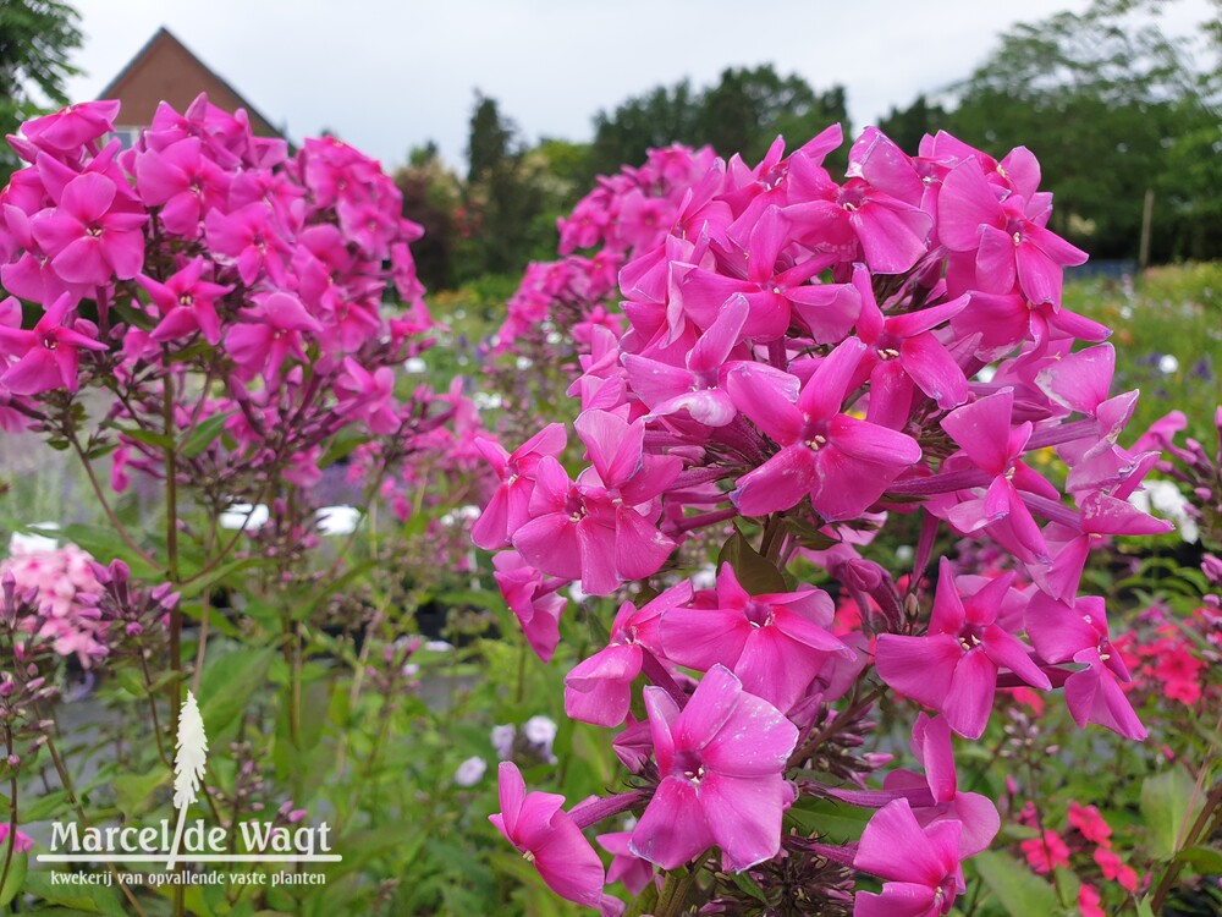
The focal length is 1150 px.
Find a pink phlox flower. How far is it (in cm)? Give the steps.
Location: (715, 775)
Endpoints: (703, 851), (730, 673)
Apparent span = √((730 − 703)² + (851 − 673)²) = 180 px
Real span ≈ 3.2 cm
Distance from the camera = focal length × real span ÷ apparent span = 1150 × 3.2 ÷ 180 = 20.4 cm
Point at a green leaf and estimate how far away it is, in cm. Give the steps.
Location: (1168, 811)
Endpoints: (1162, 858), (1173, 768)
Apparent span = √((1173 − 1162)² + (858 − 768)²) = 91 px
Real span ≈ 2.7 cm
Distance from the camera = focal length × real span ÷ apparent span = 1150 × 2.7 ÷ 91 = 34.1 cm
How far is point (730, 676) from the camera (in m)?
0.206
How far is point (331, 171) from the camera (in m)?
0.434
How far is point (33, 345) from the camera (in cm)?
31.4
